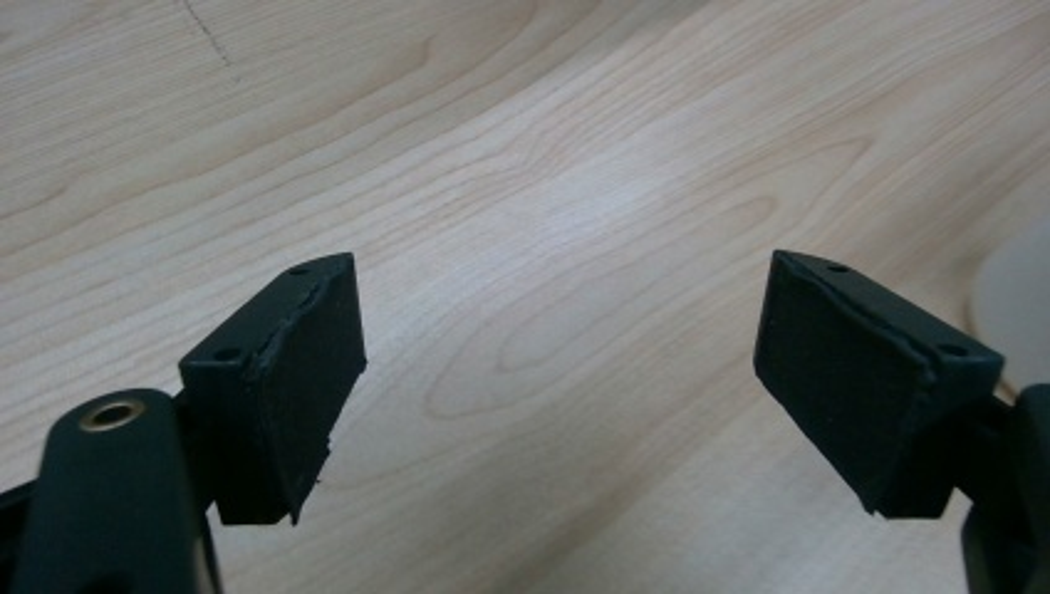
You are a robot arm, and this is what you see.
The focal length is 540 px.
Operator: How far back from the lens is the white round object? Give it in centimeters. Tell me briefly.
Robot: Roughly 15.7 centimeters from the viewpoint.
